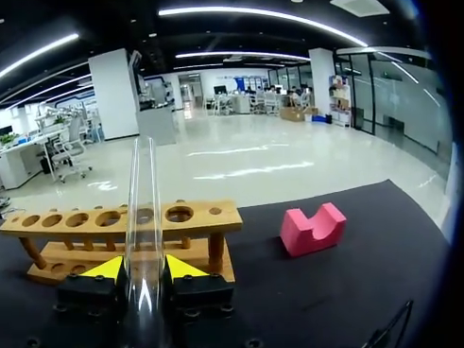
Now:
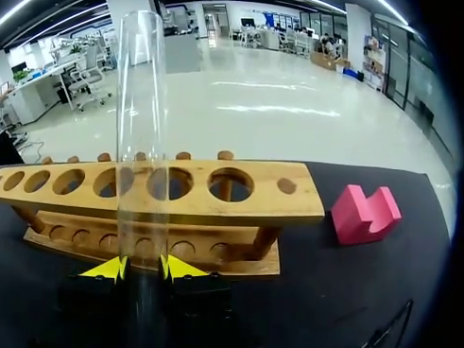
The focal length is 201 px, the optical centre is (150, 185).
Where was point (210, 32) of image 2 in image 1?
[185, 103]
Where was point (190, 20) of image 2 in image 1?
[167, 92]
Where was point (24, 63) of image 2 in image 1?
[10, 127]
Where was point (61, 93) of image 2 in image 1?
[44, 162]
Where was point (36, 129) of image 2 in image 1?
[19, 195]
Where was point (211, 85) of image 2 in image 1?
[186, 157]
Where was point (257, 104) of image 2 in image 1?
[231, 170]
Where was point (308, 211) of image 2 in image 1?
[230, 220]
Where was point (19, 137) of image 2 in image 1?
[2, 201]
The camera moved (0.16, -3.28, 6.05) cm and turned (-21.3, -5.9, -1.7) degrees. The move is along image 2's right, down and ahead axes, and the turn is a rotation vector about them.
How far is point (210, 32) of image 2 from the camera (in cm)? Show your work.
Match in image 1: (185, 103)
Lens distortion: too large to triangulate
Depth ≈ 417.3 cm
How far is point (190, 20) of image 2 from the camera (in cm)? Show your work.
Match in image 1: (167, 92)
Lens distortion: too large to triangulate
Depth ≈ 389.8 cm
